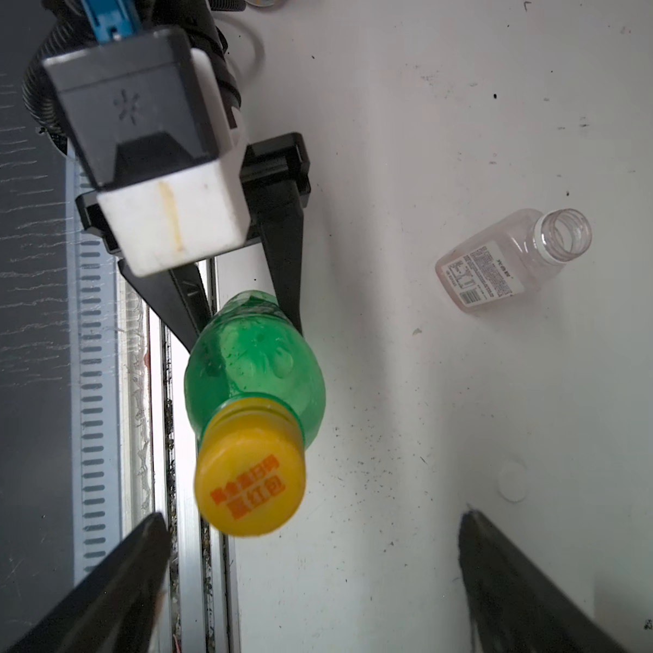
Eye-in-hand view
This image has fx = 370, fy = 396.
If the bottle at pixel (504, 262) gets towed away from the middle of the image, which side goes first, right or left?

right

Would a right-to-left scan of this photo reach the bottle at pixel (504, 262) before the yellow cap at pixel (250, 474)?

yes

